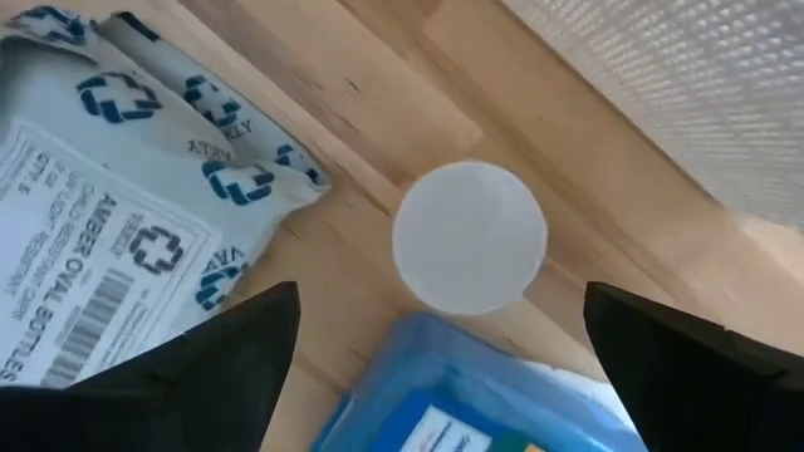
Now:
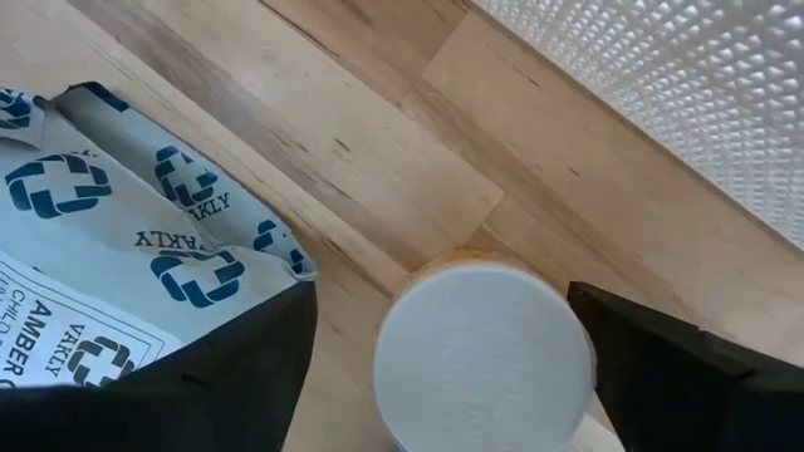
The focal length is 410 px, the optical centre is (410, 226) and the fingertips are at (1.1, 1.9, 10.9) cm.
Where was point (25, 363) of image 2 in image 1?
[93, 245]
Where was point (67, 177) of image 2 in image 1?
[126, 91]
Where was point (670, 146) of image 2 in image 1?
[614, 100]
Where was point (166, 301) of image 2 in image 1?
[212, 199]
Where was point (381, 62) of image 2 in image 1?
[388, 16]
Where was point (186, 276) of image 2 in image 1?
[230, 179]
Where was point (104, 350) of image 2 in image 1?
[159, 238]
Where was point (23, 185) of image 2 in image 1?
[91, 94]
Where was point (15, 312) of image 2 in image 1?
[85, 201]
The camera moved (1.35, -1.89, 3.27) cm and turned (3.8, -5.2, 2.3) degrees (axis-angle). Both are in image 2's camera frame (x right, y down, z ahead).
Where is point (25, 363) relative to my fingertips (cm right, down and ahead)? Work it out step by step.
Match in image 1: (93, 245)
Lens distortion: small
Corrected for the turn = (93, 245) rotated by (-3.8, 5.2, -2.3) degrees = (148, 282)
Shift in x = 148 − 25 = 123 px
Pixels from centre = 148 − 410 = -262 px
Depth = (focal length × move right − pixels from centre × move ahead) ÷ shift = (410 × 1.35 − (-262) × 3.27) ÷ 123 = (553.5 − (-856.74)) ÷ 123 = 1410.24 ÷ 123 = 11.5 cm
Right of the camera ≈ -11.0 cm
Down from the camera ≈ 3.9 cm
Offset = (right, down, depth) − fingertips = (-11.0, 3.9, 11.5) − (1.1, 1.9, 10.9) = (-12.1, 2.0, 0.6) cm
Between the fingers? no
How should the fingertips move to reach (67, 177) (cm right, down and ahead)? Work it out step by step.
Match in image 1: (126, 91)
Lens distortion: small
Corrected for the turn = (126, 91) rotated by (-3.8, 5.2, -2.3) degrees = (178, 137)
Shift in x = 178 − 67 = 111 px
Pixels from centre = 178 − 410 = -232 px
Depth = (focal length × move right − pixels from centre × move ahead) ÷ shift = (410 × 1.35 − (-232) × 3.27) ÷ 111 = (553.5 − (-758.64)) ÷ 111 = 1312.14 ÷ 111 = 11.8 cm
Right of the camera ≈ -10.1 cm
Down from the camera ≈ -1.4 cm
Offset = (right, down, depth) − fingertips = (-10.1, -1.4, 11.8) − (1.1, 1.9, 10.9) = (-11.2, -3.3, 0.9) cm
Between the fingers? no
